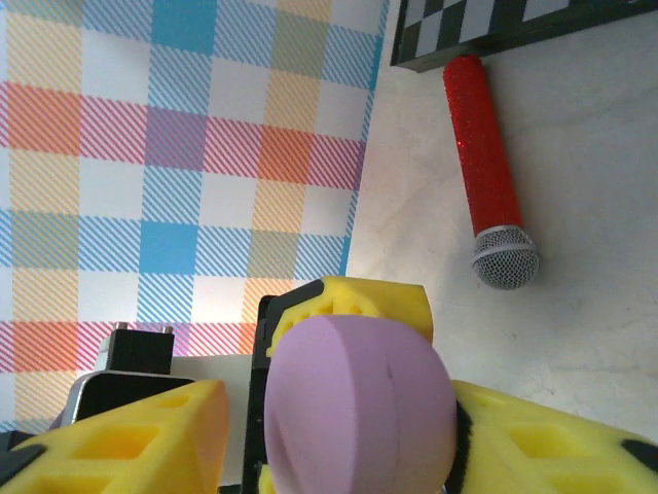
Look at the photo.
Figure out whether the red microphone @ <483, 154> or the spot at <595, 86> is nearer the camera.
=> the spot at <595, 86>
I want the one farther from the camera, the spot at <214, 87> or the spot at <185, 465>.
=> the spot at <214, 87>
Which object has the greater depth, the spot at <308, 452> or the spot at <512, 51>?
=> the spot at <512, 51>
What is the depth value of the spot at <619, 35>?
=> about 10.9 inches
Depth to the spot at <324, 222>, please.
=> about 28.9 inches
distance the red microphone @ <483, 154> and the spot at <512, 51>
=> about 4.2 inches
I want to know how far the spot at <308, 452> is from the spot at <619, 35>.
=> about 13.5 inches
